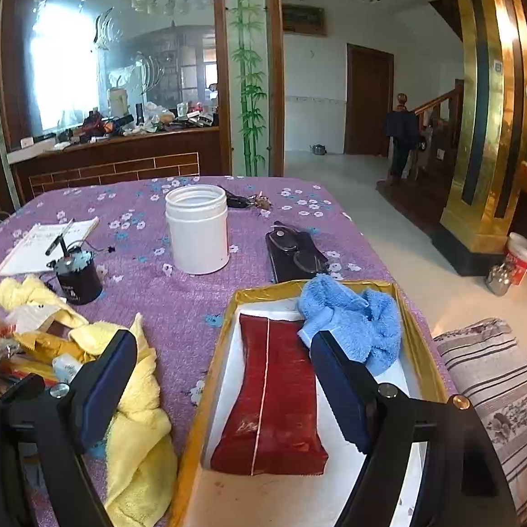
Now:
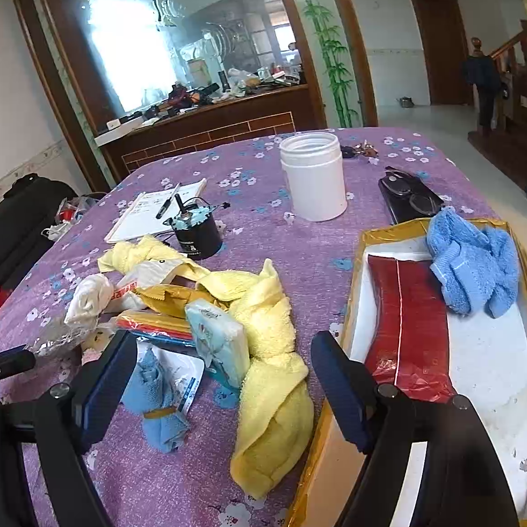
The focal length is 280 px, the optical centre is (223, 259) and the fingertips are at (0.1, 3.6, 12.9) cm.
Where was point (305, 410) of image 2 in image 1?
[168, 464]
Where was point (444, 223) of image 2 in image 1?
[318, 289]
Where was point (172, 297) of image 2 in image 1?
[43, 347]
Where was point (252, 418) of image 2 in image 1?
[118, 469]
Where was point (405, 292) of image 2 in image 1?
[272, 355]
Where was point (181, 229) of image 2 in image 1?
[62, 273]
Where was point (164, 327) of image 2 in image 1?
[39, 374]
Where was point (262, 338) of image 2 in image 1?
[125, 395]
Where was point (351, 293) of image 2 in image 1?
[215, 355]
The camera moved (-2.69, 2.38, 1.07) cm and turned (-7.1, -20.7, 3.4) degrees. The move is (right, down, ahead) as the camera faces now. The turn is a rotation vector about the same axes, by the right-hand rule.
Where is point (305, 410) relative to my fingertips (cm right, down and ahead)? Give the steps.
Match in image 1: (168, 464)
Lens distortion: too large to triangulate
Estimated depth: about 17.0 cm
Right of the camera: about 5.8 cm
Down from the camera: about 10.6 cm
Offset = (right, down, depth) - fingertips = (5.8, 10.6, 17.0) - (0.1, 3.6, 12.9) = (5.7, 7.0, 4.1) cm
Between the fingers? no
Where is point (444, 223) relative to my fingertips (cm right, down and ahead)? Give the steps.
Match in image 1: (318, 289)
Lens distortion: too large to triangulate
Estimated depth: about 19.2 cm
Right of the camera: about 19.9 cm
Down from the camera: about -3.2 cm
Offset = (right, down, depth) - fingertips = (19.9, -3.2, 19.2) - (0.1, 3.6, 12.9) = (19.8, -6.8, 6.3) cm
Between the fingers? no
